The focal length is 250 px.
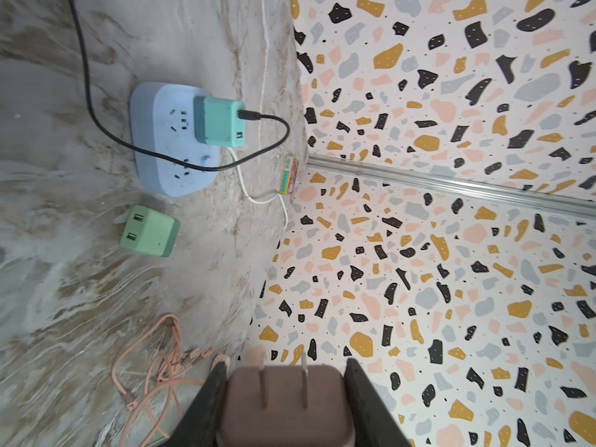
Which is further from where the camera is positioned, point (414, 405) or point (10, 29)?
point (414, 405)

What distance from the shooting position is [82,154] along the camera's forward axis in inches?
7.20

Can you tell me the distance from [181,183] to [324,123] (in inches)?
22.89

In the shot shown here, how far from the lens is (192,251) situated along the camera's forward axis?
0.342m

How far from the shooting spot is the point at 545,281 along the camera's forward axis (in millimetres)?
709

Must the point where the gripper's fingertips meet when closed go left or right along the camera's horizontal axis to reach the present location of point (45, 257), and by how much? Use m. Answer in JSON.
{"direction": "left", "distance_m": 0.180}

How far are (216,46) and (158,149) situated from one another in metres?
0.163

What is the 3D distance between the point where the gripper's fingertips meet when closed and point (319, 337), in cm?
65.5

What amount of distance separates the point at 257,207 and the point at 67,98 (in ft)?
1.210

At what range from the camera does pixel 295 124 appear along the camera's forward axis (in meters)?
0.642

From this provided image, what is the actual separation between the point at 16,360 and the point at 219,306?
0.301 meters

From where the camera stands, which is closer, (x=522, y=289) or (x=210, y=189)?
(x=210, y=189)

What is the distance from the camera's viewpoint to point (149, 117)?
0.206 metres

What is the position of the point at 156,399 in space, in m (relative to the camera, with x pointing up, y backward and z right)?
(-0.233, -0.333, -0.201)

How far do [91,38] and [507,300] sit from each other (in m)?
0.934

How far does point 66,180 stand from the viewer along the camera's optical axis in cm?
17.5

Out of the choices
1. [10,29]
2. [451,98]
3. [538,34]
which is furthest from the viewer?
[451,98]

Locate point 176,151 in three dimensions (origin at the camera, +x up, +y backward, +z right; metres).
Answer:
(0.064, -0.235, -0.117)

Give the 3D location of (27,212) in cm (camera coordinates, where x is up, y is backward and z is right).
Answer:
(0.7, -15.7, -18.3)

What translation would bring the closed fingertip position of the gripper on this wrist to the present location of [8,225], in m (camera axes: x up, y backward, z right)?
(0.053, -0.055, -0.180)

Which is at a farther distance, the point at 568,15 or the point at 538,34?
the point at 538,34

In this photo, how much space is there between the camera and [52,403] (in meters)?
0.196

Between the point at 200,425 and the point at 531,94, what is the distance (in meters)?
0.733

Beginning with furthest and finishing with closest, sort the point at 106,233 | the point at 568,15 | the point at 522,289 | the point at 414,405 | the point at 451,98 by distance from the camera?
the point at 522,289 → the point at 414,405 → the point at 451,98 → the point at 568,15 → the point at 106,233

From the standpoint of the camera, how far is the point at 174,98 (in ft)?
0.726

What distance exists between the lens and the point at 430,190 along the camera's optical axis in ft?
2.688

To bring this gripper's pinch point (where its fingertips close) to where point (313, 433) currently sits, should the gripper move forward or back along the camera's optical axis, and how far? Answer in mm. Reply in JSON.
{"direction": "back", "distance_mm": 23}
